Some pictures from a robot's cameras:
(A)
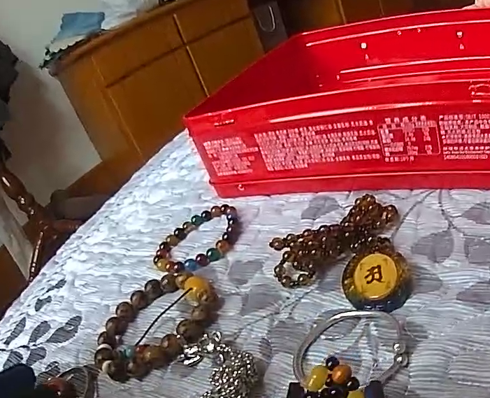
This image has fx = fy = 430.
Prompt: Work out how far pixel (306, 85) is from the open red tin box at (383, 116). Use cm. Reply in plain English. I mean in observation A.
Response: Straight-line distance, pixel (306, 85) to the open red tin box at (383, 116): 24.5 cm.

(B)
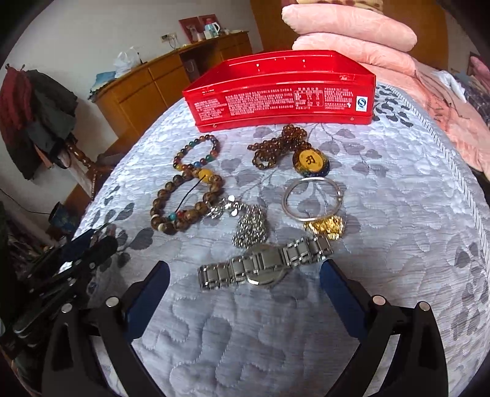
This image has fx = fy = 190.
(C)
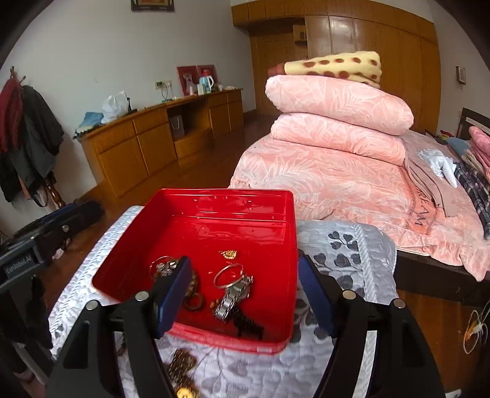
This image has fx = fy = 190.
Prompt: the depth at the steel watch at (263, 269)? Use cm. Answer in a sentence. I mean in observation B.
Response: The z-distance from the camera to the steel watch at (263, 269) is 11.4 cm.

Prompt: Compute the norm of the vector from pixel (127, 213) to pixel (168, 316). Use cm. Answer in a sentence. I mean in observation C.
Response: Between pixel (127, 213) and pixel (168, 316), the distance is 42.6 cm.

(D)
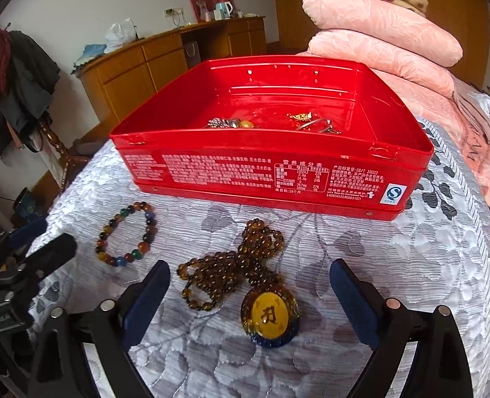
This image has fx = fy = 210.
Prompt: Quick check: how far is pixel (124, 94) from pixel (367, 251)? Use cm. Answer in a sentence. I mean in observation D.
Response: The distance from pixel (124, 94) to pixel (367, 251) is 162.2 cm.

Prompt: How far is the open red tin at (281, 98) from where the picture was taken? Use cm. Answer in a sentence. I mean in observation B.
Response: Seen from the camera, the open red tin at (281, 98) lies at a depth of 19.0 cm.

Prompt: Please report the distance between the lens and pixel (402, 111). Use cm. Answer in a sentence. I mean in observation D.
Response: From the lens, pixel (402, 111) is about 12.8 cm away.

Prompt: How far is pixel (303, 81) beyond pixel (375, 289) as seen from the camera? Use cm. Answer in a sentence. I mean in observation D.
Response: Compared with pixel (375, 289), pixel (303, 81) is farther from the lens by 20.0 cm.

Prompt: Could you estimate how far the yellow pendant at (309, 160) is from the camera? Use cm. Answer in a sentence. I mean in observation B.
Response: Looking through the camera, the yellow pendant at (309, 160) is about 16.3 cm away.

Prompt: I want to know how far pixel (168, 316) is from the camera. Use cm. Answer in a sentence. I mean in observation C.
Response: From the lens, pixel (168, 316) is about 6.8 cm away.

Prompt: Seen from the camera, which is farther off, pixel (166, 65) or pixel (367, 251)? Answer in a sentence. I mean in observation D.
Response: In terms of distance to the camera, between pixel (166, 65) and pixel (367, 251) the larger belongs to pixel (166, 65).

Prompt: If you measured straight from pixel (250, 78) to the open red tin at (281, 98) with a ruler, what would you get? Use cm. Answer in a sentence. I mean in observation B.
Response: As the crow flies, pixel (250, 78) to the open red tin at (281, 98) is 4.4 cm.

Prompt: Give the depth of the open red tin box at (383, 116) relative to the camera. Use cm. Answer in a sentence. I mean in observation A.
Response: Seen from the camera, the open red tin box at (383, 116) lies at a depth of 23.1 cm.

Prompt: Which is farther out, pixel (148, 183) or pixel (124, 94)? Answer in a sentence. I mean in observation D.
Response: Of the pair pixel (148, 183) and pixel (124, 94), the one farther out is pixel (124, 94).

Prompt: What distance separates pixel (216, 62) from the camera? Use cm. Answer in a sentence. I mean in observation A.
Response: By my estimate, pixel (216, 62) is 182.7 cm from the camera.

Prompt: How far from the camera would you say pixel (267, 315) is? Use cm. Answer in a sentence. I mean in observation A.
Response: Pixel (267, 315) is at a depth of 20.6 cm.

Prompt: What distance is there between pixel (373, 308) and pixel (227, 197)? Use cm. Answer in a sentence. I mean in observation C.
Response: The segment joining pixel (373, 308) and pixel (227, 197) has a length of 28.6 cm.

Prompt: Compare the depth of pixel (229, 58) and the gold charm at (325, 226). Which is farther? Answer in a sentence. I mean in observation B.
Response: Of the two, pixel (229, 58) and the gold charm at (325, 226), the farther is pixel (229, 58).

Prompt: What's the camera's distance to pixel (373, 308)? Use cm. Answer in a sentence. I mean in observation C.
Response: Pixel (373, 308) appears at a camera distance of 6.3 cm.

